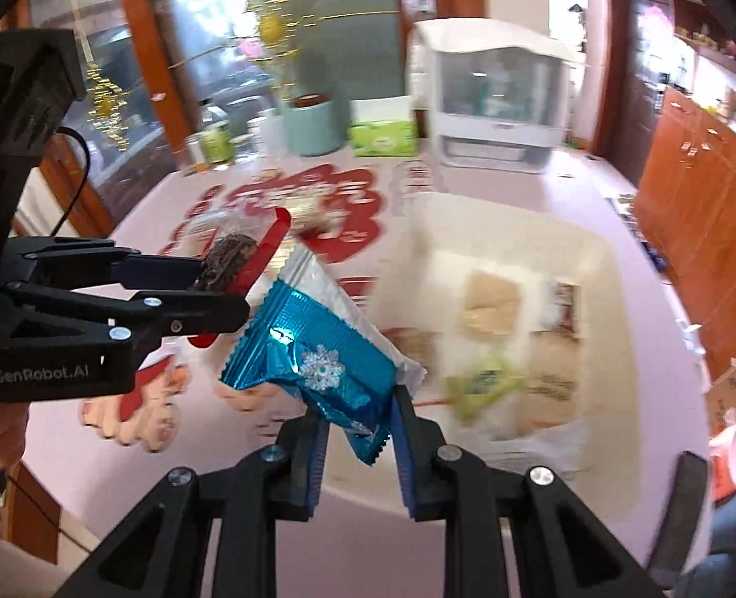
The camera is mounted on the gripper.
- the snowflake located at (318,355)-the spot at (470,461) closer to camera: the spot at (470,461)
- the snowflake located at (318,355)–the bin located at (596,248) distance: 0.354 metres
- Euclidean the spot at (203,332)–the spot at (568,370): 0.309 metres
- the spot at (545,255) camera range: 0.331 metres
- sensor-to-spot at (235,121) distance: 0.642 metres
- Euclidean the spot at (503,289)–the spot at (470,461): 0.273 metres
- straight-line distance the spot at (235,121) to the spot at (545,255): 0.749 metres
